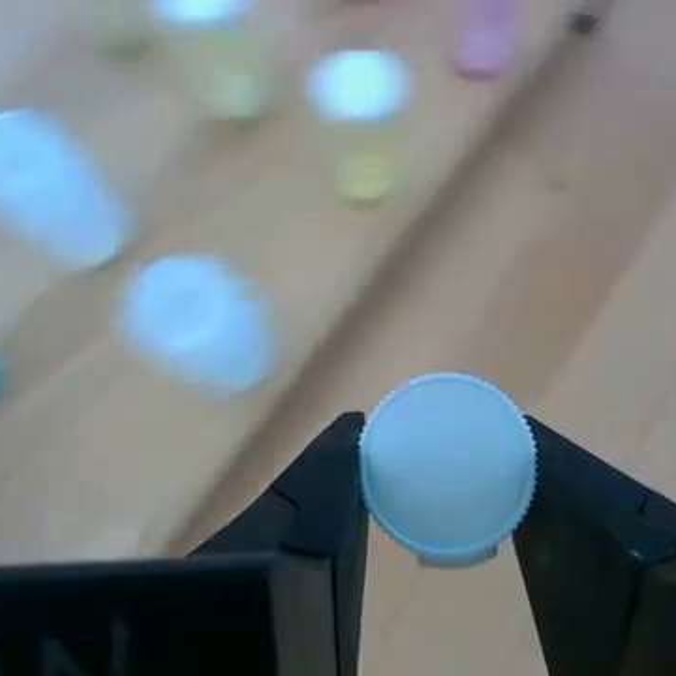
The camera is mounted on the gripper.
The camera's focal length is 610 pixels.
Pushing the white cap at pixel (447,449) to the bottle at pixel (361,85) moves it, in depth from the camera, farther
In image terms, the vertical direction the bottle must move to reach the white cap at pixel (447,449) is down.
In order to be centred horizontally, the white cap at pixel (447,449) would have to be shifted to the left.
